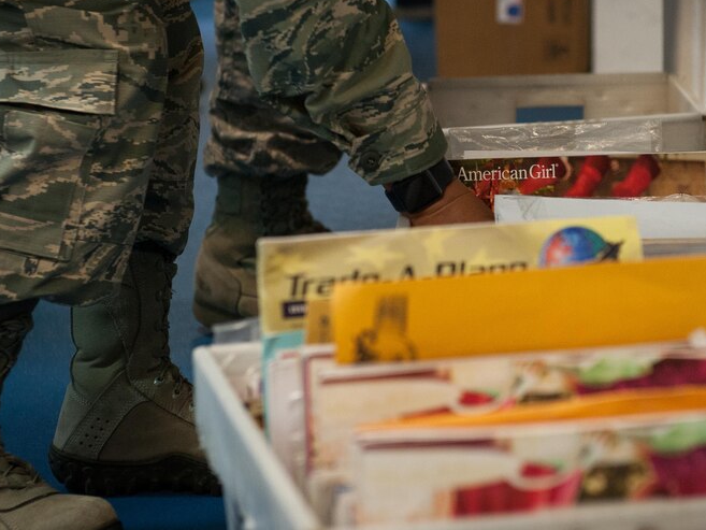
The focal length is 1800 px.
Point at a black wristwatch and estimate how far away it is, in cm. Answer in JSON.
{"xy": [420, 188], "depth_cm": 154.3}
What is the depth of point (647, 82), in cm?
219.8
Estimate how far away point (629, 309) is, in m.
1.177
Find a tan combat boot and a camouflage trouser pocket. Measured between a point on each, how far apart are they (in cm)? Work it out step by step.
Tan combat boot: pixel (128, 396), depth: about 178.4 cm
Camouflage trouser pocket: pixel (40, 148), depth: about 153.4 cm
Gap across the image: about 23.8 cm
Depth gap = 178.4 - 153.4 = 25.0 cm
Straight-line distance = sqrt(gap across the image^2 + depth gap^2) = sqrt(23.8^2 + 25.0^2) = 34.5 cm
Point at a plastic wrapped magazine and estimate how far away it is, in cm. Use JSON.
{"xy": [555, 138], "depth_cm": 187.5}
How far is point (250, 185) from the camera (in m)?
2.267
